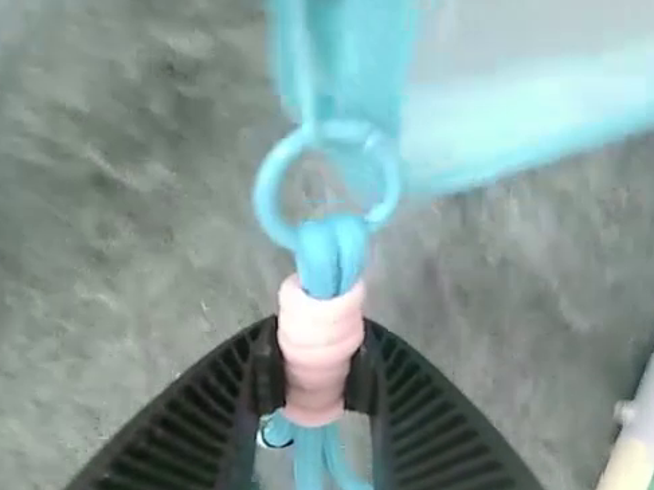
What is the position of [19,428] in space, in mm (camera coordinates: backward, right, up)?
(-180, -89, -53)

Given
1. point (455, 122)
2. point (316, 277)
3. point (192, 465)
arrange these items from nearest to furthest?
point (192, 465), point (316, 277), point (455, 122)

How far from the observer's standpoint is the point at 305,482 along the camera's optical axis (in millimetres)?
153

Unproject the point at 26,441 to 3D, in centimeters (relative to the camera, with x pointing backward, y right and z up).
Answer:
(-18.1, -8.7, -5.7)

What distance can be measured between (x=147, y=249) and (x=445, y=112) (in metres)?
0.090

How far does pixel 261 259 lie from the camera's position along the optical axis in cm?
17.1

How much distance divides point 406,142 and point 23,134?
0.332ft

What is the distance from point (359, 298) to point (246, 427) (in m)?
0.032

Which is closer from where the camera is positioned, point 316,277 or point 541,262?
point 316,277

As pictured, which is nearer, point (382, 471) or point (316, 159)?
point (382, 471)

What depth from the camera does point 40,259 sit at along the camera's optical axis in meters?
0.171

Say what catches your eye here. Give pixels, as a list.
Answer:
- zipper pull cord [318, 351]
- blue ring [325, 185]

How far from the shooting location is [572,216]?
0.559 ft

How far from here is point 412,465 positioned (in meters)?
0.092

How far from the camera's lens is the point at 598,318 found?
17.7 cm

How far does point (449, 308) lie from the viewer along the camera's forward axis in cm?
17.5

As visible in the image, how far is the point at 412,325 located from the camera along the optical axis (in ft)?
0.577
